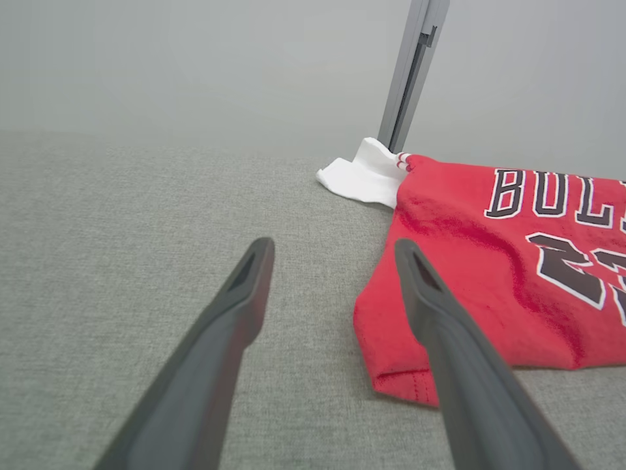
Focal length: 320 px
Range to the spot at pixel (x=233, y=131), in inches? 25.7
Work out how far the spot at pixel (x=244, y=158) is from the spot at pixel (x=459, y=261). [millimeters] 248
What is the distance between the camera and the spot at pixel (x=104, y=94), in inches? 24.0
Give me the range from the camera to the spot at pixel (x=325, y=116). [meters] 0.633
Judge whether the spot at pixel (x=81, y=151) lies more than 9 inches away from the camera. Yep.
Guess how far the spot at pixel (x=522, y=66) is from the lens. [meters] 0.568
